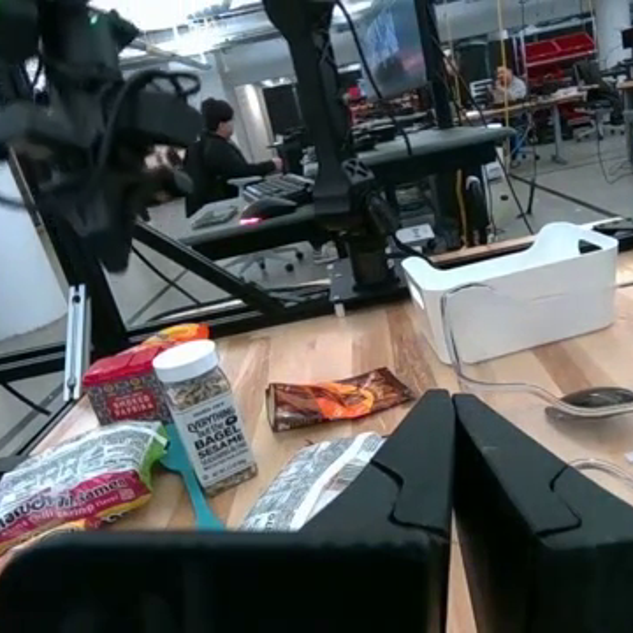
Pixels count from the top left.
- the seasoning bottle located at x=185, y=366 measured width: 4.3cm
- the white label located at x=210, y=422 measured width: 4.1cm
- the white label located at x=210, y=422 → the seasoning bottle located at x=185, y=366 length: 4.9cm
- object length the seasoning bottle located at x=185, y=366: 11.6cm
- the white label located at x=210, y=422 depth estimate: 41.8cm
